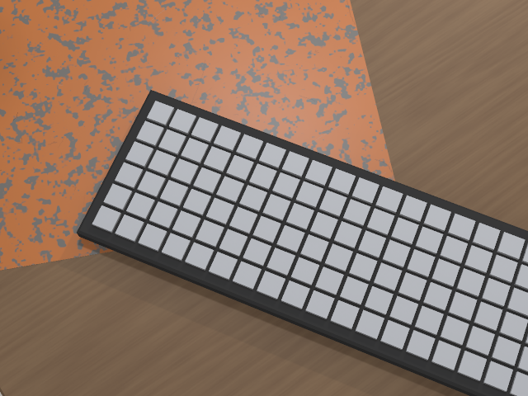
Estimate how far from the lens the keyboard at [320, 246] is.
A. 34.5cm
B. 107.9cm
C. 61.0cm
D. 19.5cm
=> C
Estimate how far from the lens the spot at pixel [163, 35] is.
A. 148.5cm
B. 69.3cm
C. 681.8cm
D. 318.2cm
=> B
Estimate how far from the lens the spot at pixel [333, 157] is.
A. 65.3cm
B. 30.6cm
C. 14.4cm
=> A
